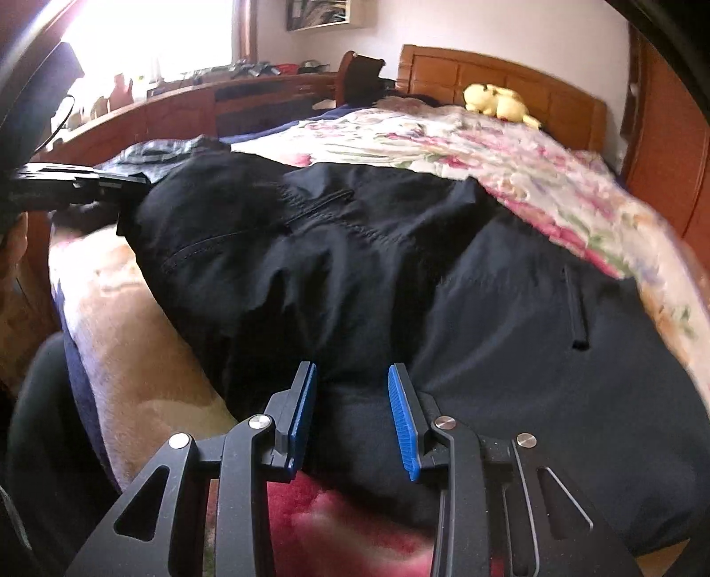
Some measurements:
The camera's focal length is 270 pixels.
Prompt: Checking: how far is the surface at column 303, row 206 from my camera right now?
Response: 19.9 centimeters

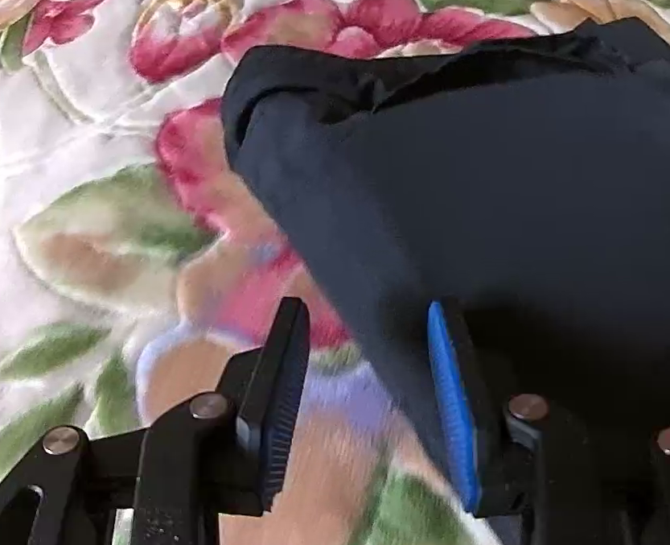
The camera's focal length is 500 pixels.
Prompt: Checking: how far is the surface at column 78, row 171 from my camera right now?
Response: 24.3 centimeters

